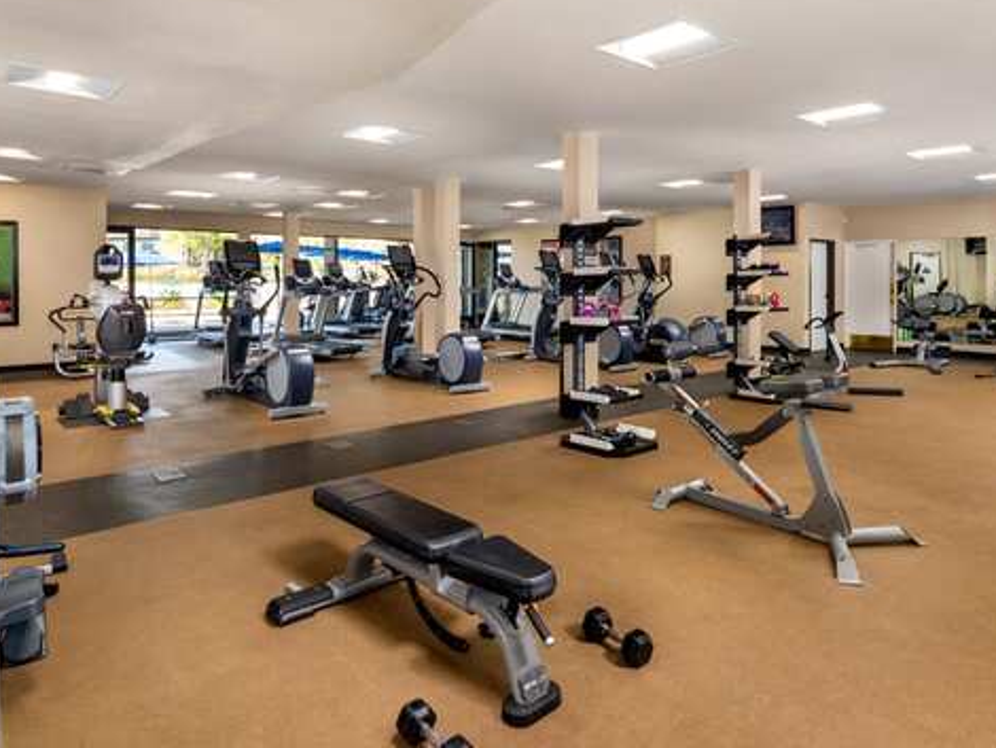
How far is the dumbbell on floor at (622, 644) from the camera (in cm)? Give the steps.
Edge pixels: (581, 618), (652, 658)
True size: about 26.8 cm
Apparent size = sqrt((652 - 581)^2 + (658 - 618)^2) = 81 px
Focal length: about 690 px
Distance = focal length * true size / apparent size = 690 * 26.8 / 81 = 228.3 cm
